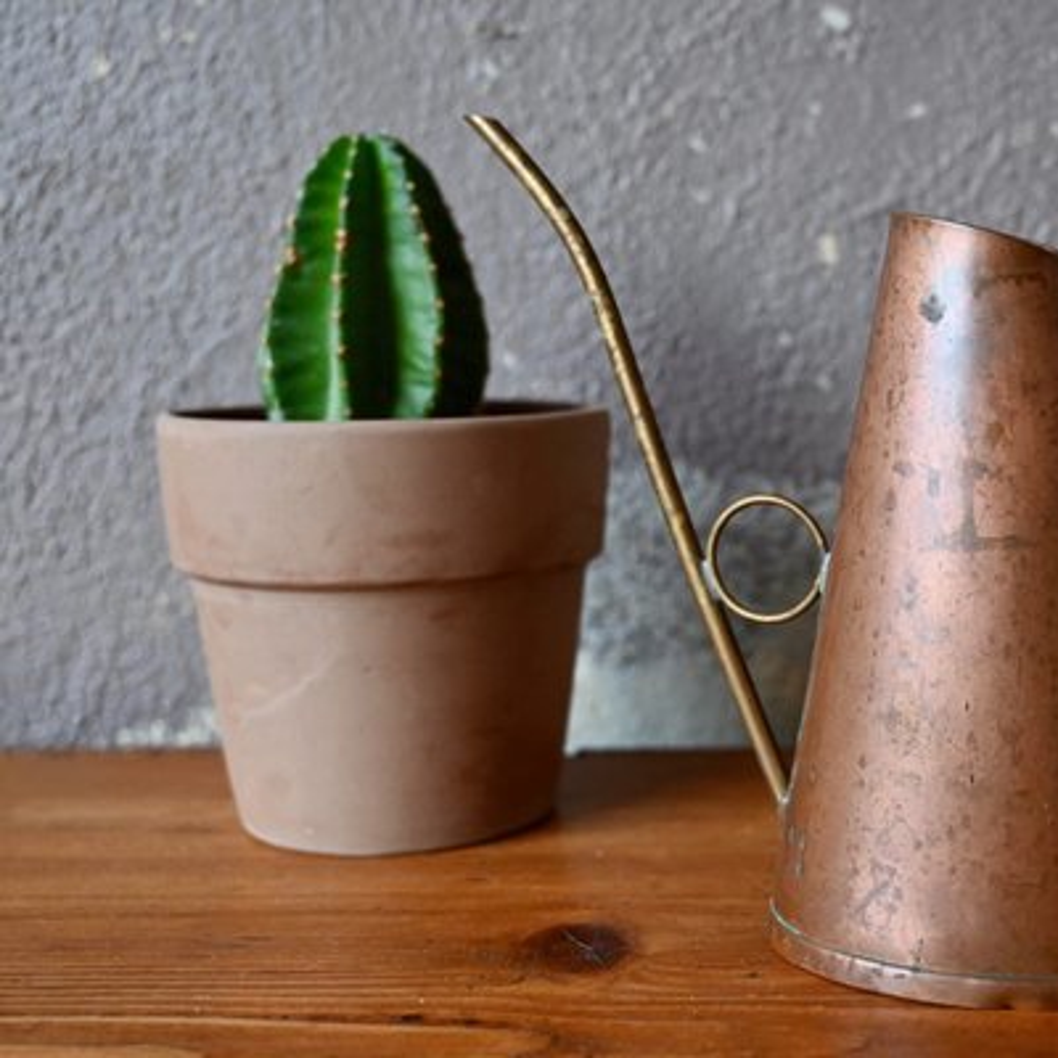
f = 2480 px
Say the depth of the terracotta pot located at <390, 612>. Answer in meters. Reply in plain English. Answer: The range from the camera to the terracotta pot located at <390, 612> is 0.707 meters.
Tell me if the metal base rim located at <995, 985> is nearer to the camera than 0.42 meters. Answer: no
